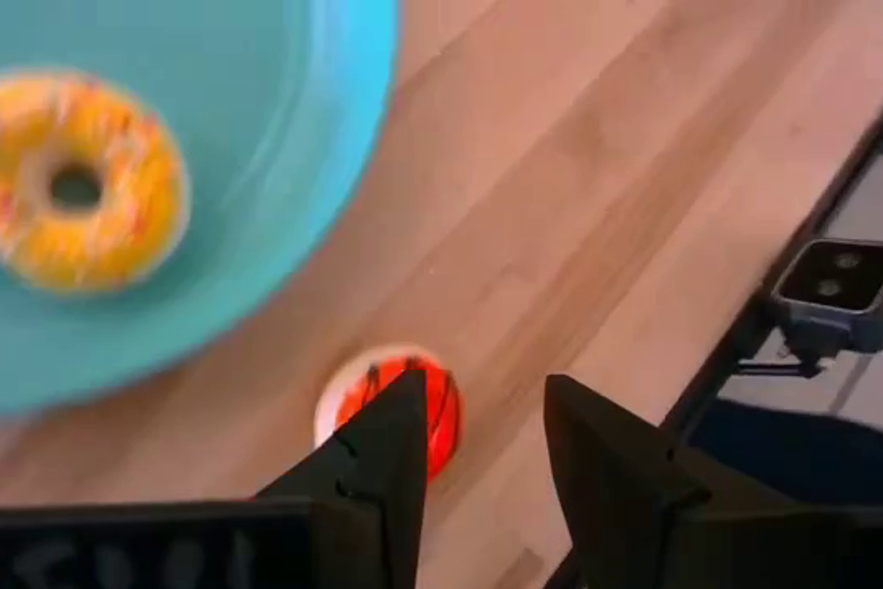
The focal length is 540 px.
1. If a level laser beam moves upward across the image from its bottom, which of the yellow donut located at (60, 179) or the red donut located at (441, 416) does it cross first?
the red donut
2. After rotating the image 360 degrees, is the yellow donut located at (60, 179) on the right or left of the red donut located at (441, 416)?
left
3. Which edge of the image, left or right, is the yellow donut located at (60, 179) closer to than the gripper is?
left
